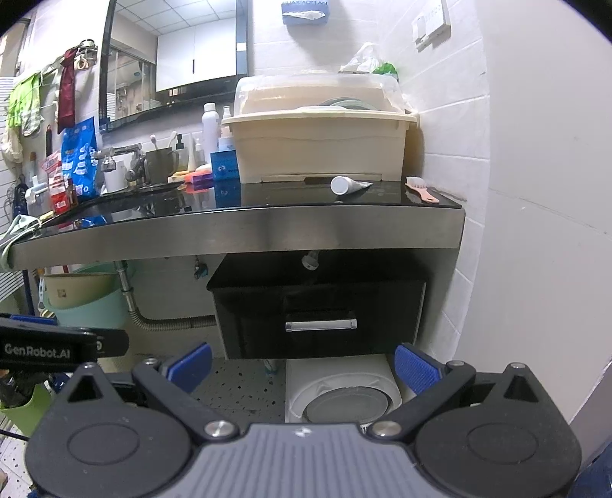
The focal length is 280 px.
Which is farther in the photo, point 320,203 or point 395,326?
point 395,326

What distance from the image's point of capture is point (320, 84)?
0.63 m

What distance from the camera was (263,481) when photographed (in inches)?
1.56

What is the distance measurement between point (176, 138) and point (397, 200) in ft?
2.54

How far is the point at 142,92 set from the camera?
2.472 ft

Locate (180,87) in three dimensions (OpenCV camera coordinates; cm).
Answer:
(-42.9, -63.5, 75.9)

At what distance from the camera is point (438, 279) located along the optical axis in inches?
21.93

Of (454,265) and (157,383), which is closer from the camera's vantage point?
(157,383)

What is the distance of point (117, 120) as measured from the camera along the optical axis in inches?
30.92

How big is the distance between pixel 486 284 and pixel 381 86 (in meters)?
0.58

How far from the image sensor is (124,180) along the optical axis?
85.5 centimetres

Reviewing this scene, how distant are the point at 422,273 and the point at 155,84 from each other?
1.05 meters

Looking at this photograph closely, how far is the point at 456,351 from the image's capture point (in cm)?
46.6

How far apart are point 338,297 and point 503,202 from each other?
36.6cm

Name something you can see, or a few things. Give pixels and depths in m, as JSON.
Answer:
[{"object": "black drawer", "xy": [317, 306], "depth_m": 0.586}, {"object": "tap", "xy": [132, 149], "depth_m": 0.782}, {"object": "dark mug", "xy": [158, 164], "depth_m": 0.814}, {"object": "cream lidded bin", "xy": [317, 145], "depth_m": 0.585}, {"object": "white tube", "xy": [345, 185], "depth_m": 0.443}, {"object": "pink brush", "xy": [420, 188], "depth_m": 0.507}]

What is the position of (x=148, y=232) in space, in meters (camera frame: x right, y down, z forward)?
(-0.270, -0.070, 0.436)

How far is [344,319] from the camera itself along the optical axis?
57.2 centimetres
